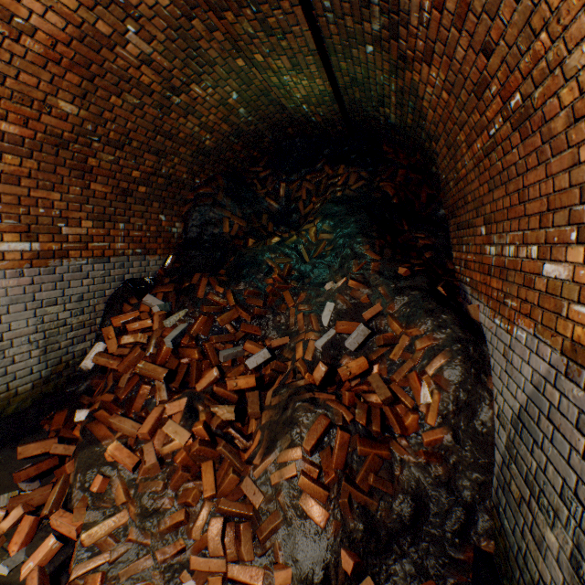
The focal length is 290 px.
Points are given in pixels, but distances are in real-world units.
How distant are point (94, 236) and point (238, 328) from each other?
7.20ft

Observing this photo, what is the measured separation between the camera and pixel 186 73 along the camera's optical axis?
11.3 ft

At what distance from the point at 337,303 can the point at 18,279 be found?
137 inches

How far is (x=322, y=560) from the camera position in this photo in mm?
2107

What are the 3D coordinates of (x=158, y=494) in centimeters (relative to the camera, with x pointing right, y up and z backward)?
(-113, -171, -247)

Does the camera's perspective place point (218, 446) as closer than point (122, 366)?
Yes

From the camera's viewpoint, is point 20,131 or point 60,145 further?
point 60,145

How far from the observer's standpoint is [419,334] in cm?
289

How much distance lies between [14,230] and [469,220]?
485cm

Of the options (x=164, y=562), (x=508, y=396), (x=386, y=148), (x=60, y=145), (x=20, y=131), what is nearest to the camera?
(x=508, y=396)

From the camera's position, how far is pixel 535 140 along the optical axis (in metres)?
1.71

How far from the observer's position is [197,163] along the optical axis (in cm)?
491

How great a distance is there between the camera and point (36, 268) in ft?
10.5

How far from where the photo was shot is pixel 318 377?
3148 mm

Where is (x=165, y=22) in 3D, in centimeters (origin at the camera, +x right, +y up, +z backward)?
(-120, 256, -278)

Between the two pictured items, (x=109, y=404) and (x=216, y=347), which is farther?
(x=216, y=347)

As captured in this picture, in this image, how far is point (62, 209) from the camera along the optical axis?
3340 mm

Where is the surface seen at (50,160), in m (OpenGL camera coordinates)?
(-2.54, 1.39, -3.07)

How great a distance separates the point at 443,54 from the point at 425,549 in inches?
146

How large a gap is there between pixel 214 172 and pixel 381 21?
368 cm

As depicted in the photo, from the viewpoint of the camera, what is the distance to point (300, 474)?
2277 millimetres

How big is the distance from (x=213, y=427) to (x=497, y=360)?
8.42 feet

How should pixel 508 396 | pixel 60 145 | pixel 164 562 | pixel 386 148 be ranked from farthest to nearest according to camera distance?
pixel 386 148 → pixel 60 145 → pixel 164 562 → pixel 508 396
